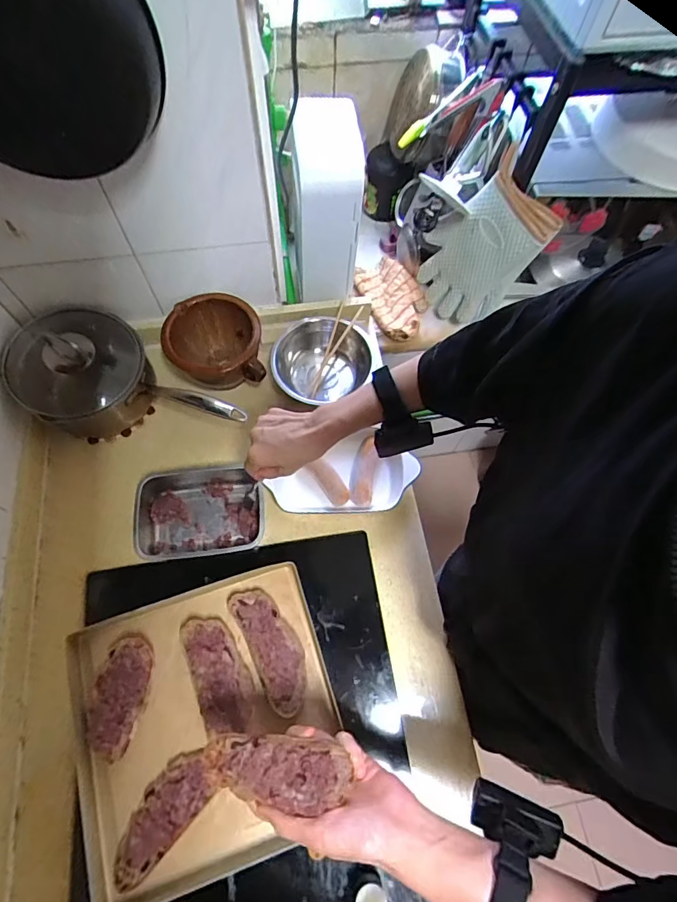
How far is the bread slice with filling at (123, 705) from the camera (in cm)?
51.0
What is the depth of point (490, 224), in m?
0.801
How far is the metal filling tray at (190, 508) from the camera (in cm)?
67.8
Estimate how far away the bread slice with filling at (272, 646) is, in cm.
54.1
